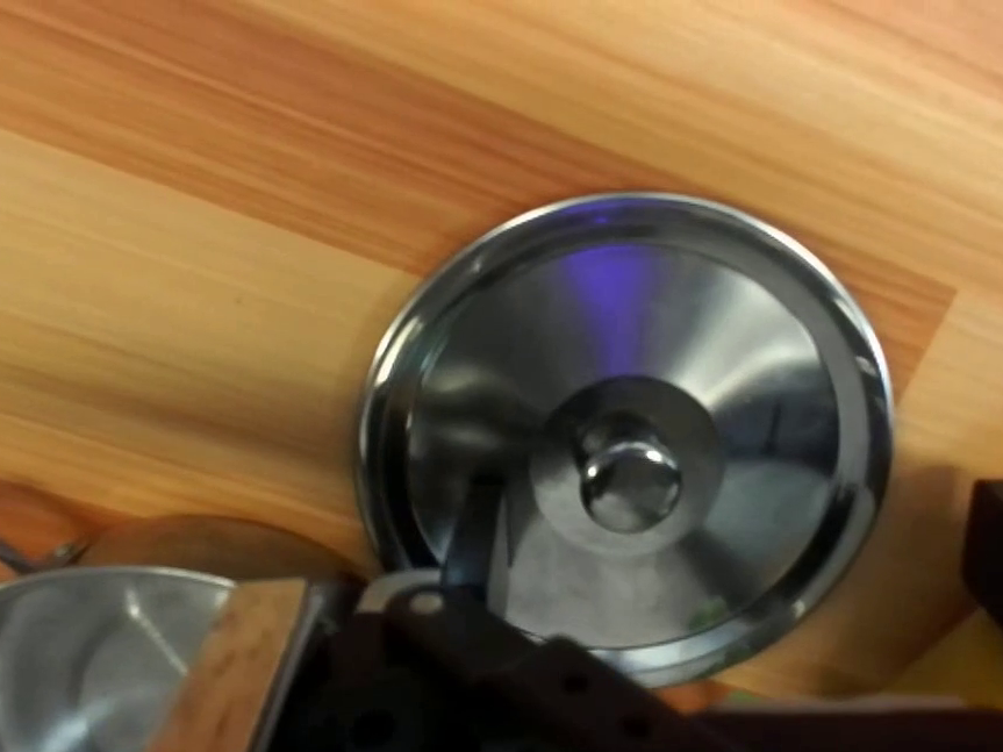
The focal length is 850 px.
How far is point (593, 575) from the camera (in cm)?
16.4
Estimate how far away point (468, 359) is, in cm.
14.9
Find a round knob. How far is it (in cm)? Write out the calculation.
Location: (629, 468)
Edge pixels: (581, 485), (680, 485)
Size in the image = 680 - 581 = 99 px
True size ≈ 1.8 cm
Distance from the camera = focal length × true size / size in the image = 850 × 1.8 / 99 = 15.5 cm
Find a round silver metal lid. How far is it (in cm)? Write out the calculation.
Location: (629, 362)
Edge pixels: (398, 318), (871, 525)
Size in the image = √((871 - 398)² + (525 - 318)²) = 516 px
True size ≈ 9.6 cm
Distance from the camera = focal length × true size / size in the image = 850 × 9.6 / 516 = 15.8 cm
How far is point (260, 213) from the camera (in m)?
0.139
